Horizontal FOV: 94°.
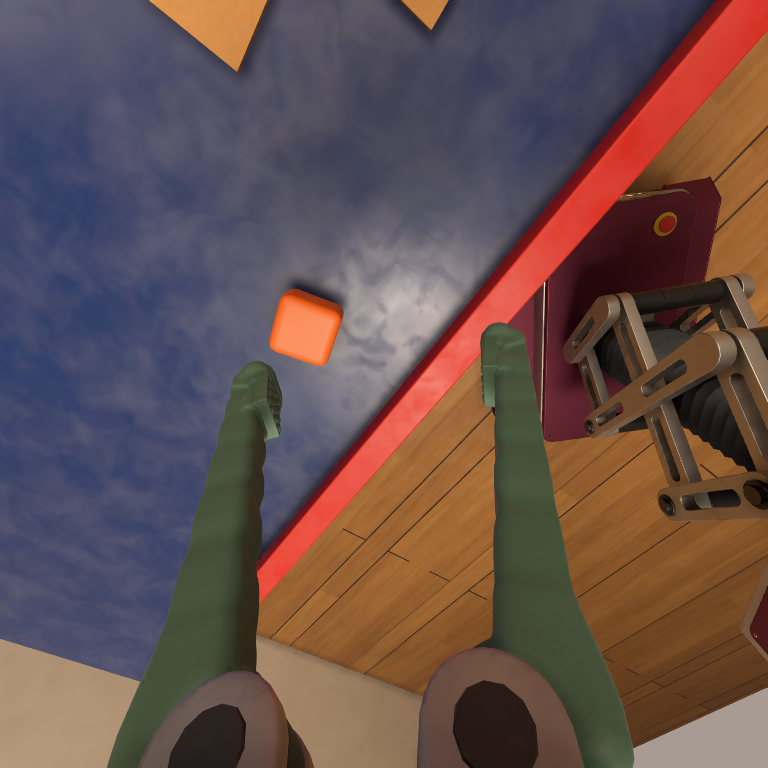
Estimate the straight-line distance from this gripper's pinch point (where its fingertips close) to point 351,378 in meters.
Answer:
0.165

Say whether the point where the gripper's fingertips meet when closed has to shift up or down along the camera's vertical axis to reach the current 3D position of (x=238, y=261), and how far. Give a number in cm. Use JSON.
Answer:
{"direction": "up", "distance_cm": 9.0}

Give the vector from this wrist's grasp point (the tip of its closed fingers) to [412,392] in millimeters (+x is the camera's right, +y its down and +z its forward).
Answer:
(28, 17, 142)

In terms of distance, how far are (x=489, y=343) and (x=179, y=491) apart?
1.276ft

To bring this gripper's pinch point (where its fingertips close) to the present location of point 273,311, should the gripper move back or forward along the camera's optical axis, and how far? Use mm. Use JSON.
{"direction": "forward", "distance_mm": 135}

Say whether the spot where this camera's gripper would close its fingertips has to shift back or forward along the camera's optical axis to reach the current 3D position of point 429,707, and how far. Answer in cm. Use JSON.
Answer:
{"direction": "back", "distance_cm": 12.9}

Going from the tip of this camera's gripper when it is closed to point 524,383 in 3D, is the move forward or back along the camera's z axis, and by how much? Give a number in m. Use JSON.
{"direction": "back", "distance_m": 0.056}

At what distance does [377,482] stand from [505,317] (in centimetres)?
123.5

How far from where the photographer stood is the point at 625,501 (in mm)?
1487

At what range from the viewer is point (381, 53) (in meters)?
0.234

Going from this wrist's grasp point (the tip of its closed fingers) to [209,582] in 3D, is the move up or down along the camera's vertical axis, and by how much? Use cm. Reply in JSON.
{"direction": "down", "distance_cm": 4.7}

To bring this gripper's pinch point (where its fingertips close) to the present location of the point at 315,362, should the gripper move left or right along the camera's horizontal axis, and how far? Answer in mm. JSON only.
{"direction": "left", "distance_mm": 53}

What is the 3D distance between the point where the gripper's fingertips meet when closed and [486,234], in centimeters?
17.6

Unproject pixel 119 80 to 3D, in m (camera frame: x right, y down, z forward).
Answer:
(-0.177, -0.203, 0.239)

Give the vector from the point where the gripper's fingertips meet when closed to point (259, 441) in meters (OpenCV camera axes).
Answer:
(-0.040, 0.029, -0.049)

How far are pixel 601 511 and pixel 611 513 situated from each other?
47 millimetres

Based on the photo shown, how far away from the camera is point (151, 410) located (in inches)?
13.76

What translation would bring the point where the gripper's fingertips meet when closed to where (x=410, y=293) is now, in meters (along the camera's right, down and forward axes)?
(0.025, -0.067, 0.129)

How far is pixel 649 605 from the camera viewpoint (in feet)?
5.878

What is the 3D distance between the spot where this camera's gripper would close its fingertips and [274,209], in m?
0.179
